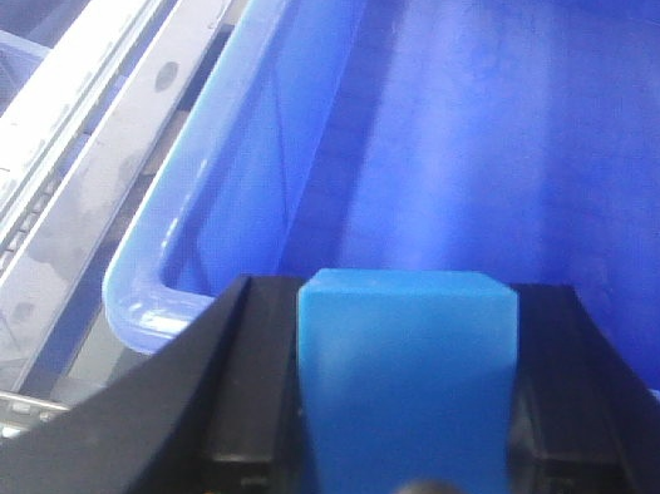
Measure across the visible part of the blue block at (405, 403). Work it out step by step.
Physical size ≈ 3.2 cm
Edges: (404, 483), (409, 272)
Apparent size = √((409 - 404)² + (483 - 272)²) = 211 px
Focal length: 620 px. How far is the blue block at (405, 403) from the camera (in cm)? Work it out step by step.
Distance from the camera = focal length · physical size / apparent size = 620 · 3.2 / 211 = 9.4 cm
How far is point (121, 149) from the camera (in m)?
0.405
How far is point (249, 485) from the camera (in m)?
0.073
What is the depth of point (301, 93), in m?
0.359
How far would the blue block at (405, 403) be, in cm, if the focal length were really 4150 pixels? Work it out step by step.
Distance from the camera = focal length · physical size / apparent size = 4150 · 3.2 / 211 = 62.9 cm
